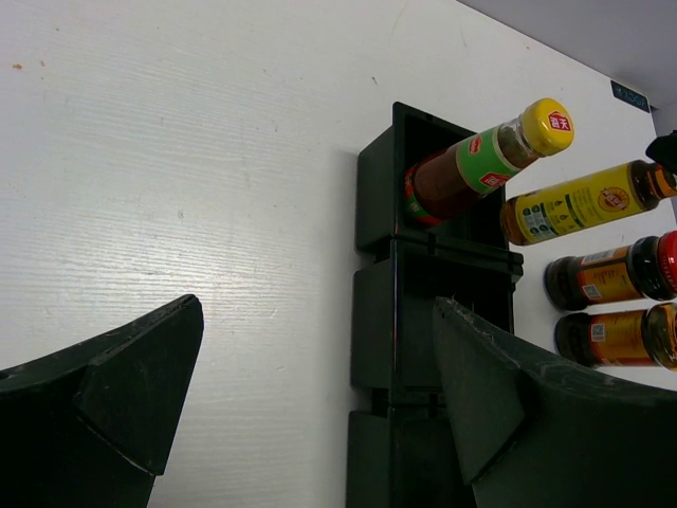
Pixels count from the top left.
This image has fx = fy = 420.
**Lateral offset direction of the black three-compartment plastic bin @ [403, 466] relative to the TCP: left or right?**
My answer: right.

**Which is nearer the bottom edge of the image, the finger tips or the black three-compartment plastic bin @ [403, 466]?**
The black three-compartment plastic bin @ [403, 466] is nearer the bottom of the image than the finger tips.

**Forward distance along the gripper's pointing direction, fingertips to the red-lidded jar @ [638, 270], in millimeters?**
Looks like 168 millimeters.

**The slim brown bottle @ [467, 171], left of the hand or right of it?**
Looks like right.

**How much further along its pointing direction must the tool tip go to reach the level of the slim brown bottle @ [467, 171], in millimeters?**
144 millimeters forward.

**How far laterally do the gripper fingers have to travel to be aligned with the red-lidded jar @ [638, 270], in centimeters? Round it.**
Just about 31 centimeters to the right.

